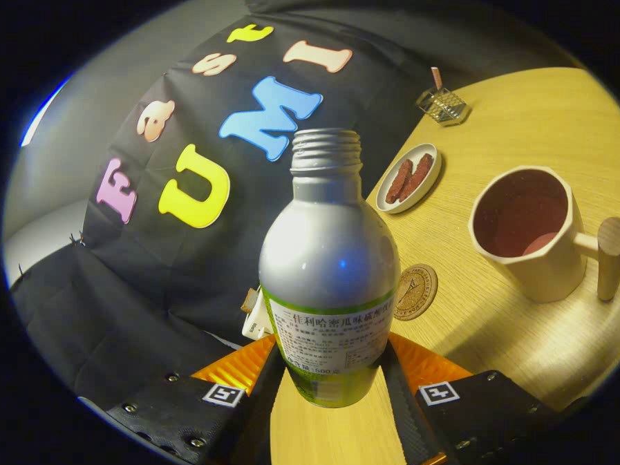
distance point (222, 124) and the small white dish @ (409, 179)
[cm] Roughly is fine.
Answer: Around 68 centimetres, point to point.
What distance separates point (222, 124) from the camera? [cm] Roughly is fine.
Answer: Close to 71 centimetres.
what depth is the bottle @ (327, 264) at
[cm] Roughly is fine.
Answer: The bottle @ (327, 264) sits about 8 centimetres away.
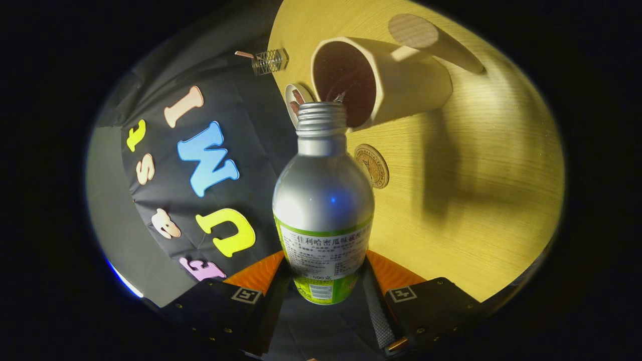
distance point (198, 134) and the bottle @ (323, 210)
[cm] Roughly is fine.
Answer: Around 86 centimetres, point to point.
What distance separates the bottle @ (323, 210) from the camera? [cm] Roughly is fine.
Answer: Close to 8 centimetres.
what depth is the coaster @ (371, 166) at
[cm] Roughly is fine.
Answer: The coaster @ (371, 166) sits about 32 centimetres away.
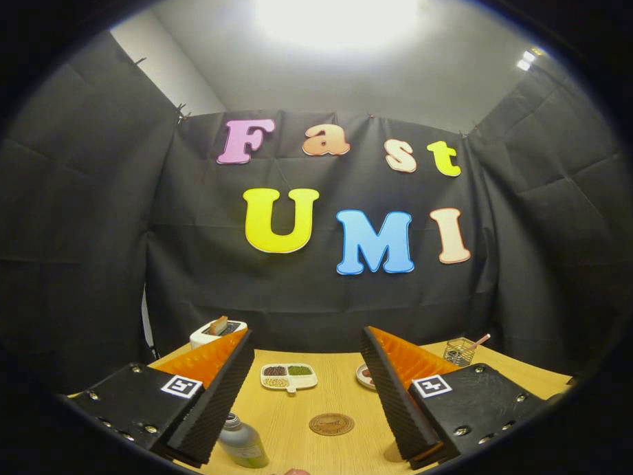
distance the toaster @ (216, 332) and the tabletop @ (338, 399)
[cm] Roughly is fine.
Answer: Around 35 centimetres, point to point.
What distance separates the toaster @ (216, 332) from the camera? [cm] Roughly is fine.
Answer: Close to 47 centimetres.
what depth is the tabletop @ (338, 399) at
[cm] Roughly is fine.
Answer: The tabletop @ (338, 399) sits about 39 centimetres away.
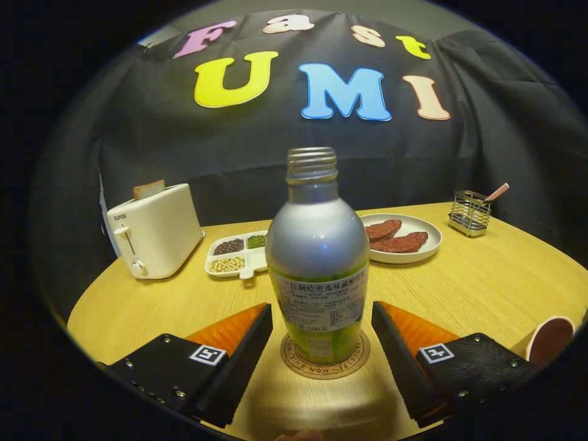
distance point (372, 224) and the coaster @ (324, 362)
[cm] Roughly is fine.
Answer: Around 35 centimetres, point to point.
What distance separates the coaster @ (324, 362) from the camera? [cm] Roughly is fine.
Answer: Close to 13 centimetres.
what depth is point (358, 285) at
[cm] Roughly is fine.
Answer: Point (358, 285) sits about 10 centimetres away.
